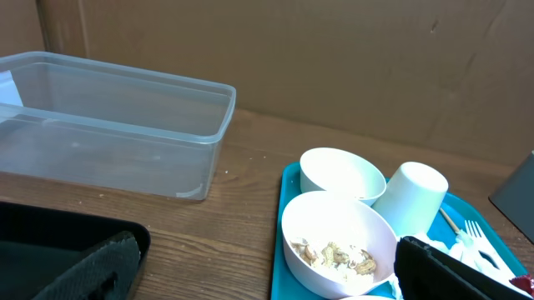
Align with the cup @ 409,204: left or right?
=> right
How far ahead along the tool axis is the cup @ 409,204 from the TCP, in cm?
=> 18.9 cm
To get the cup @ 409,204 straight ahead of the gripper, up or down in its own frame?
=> down
